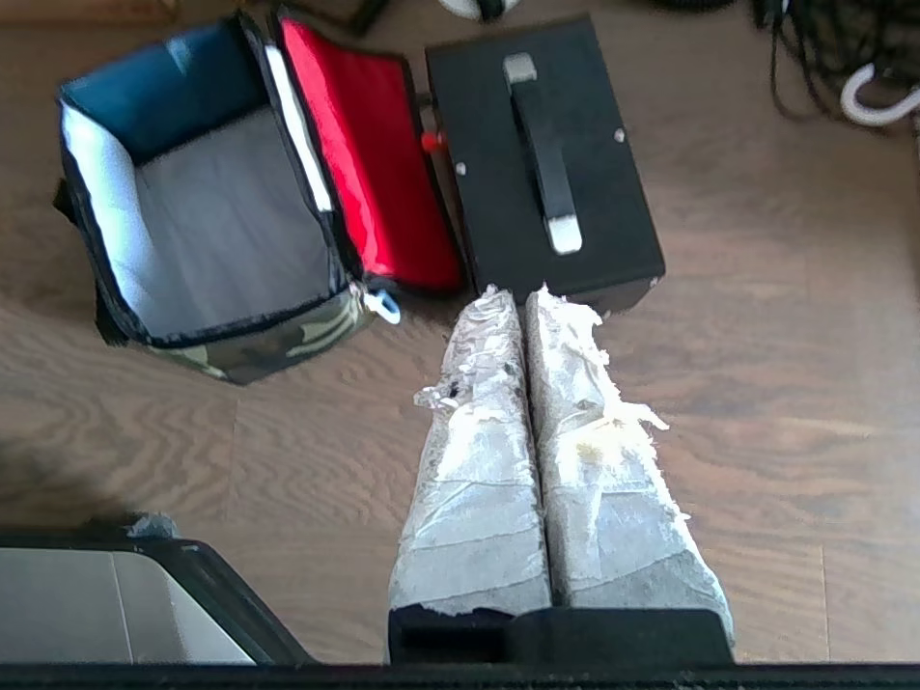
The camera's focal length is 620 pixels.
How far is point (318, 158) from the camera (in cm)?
55.6
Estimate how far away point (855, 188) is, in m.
0.68
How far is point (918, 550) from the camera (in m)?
0.61
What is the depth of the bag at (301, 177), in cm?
63.4
